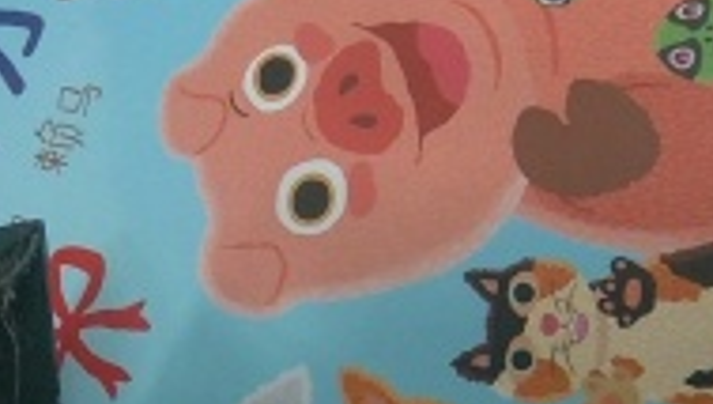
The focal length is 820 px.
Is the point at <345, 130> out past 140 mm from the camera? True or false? false
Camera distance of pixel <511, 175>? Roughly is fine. about 86 mm
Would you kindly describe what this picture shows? It is a close-up of a sideways printed illustration with a smiling pink pig, a calico cat and a red bow on a light blue background.
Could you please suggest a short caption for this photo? Cheerful cartoon pig and cat
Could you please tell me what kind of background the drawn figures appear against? They appear against a plain light blue printed background.
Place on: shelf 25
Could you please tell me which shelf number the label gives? Shelf 25
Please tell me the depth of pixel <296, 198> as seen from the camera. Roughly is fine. about 94 mm
